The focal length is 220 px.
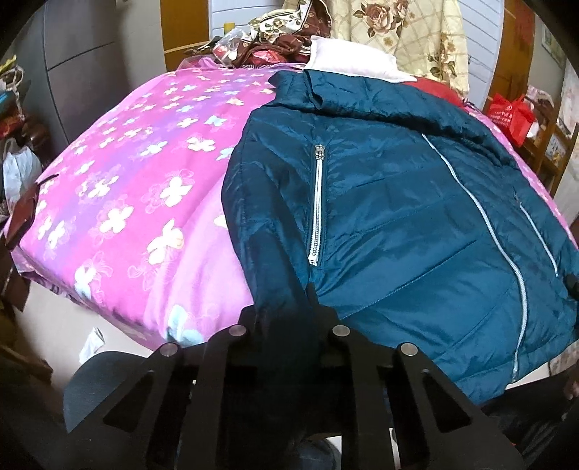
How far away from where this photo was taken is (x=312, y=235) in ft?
0.492

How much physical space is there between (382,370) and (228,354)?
0.055 metres

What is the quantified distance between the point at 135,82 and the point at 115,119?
1260 millimetres

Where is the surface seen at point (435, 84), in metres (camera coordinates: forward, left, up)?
(0.592, -0.601, 0.618)

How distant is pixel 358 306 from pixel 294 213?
0.079 m

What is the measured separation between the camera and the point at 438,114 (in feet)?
0.884

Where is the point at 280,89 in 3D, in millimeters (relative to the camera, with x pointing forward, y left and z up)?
(334, 12, 262)

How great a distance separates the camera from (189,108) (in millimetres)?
368

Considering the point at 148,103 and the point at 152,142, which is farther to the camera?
the point at 148,103

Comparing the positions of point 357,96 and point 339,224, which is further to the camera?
point 357,96

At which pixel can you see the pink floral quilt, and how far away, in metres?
(119,188), 0.208 metres

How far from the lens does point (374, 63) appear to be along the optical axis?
0.619m

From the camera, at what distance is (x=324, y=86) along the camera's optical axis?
11.54 inches

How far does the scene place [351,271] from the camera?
0.433 ft

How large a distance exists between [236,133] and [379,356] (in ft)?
0.989

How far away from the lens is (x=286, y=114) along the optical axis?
268 mm

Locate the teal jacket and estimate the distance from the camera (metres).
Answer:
[398,202], 0.168 metres

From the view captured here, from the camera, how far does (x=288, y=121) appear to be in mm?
252
